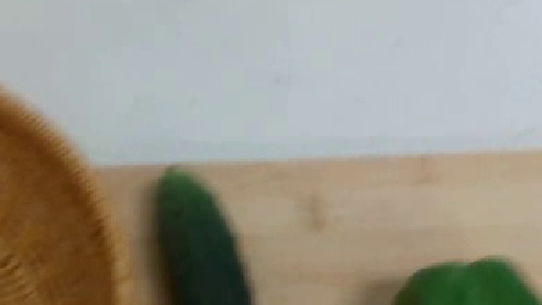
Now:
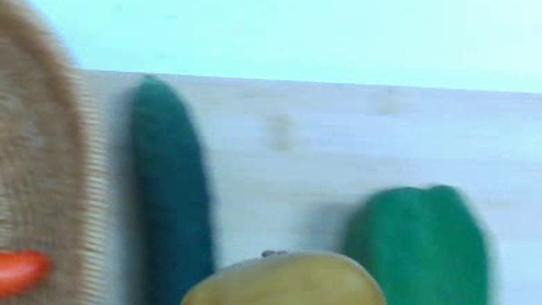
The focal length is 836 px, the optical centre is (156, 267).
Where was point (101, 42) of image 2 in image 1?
[126, 136]
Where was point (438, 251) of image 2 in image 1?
out of view
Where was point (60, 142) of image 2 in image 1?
[87, 245]
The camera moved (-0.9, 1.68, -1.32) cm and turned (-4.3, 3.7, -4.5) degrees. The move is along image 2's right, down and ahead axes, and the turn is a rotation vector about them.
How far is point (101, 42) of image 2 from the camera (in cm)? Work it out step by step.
Same point in image 1: (126, 136)
Lens distortion: small
With the camera's turn undone = (126, 136) rotated by (4.3, -3.7, 4.5) degrees = (84, 66)
Parallax in y = 66 - 42 = 24 px
Pixels from centre = 66 - 267 = -201 px
Depth = (focal length × move down - pixels from centre × move ahead) / parallax = (836 × 1.68 - (-201) × (-1.32)) / 24 = (1404.48 - 265.32) / 24 = 1139.16 / 24 = 47.5 cm
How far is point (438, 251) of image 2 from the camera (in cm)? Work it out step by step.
Same point in image 1: out of view, so can't triangulate
Depth ≈ 38.9 cm
